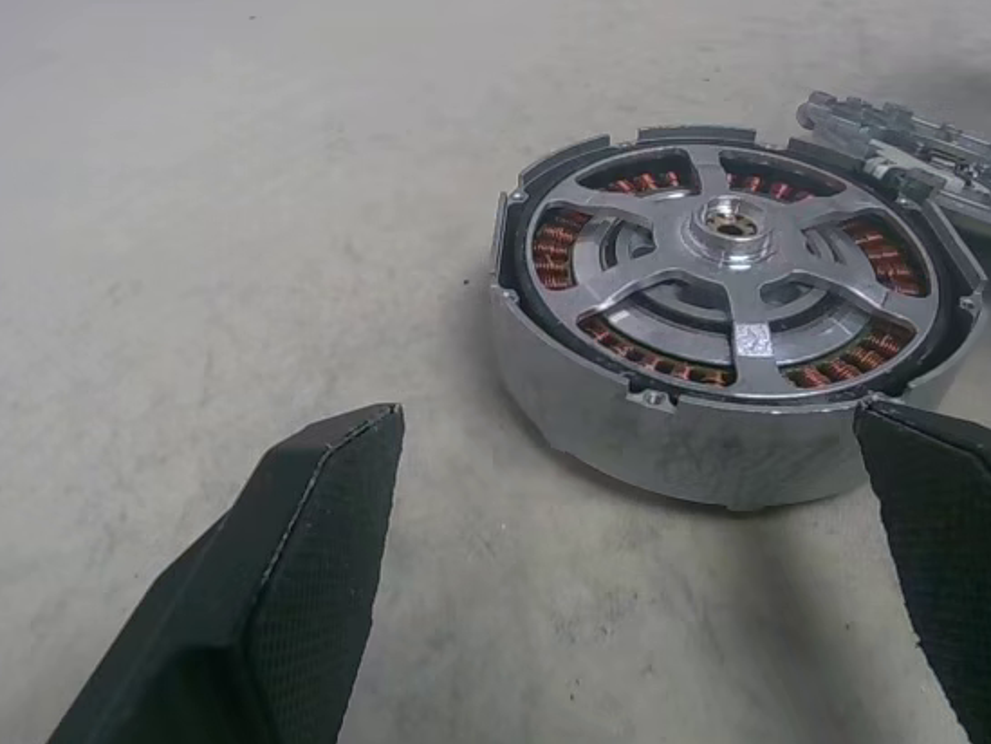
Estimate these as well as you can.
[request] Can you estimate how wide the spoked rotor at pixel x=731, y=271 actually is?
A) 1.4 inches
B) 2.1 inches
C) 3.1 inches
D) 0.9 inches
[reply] C)
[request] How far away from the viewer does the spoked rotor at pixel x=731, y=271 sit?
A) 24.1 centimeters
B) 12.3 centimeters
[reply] B)
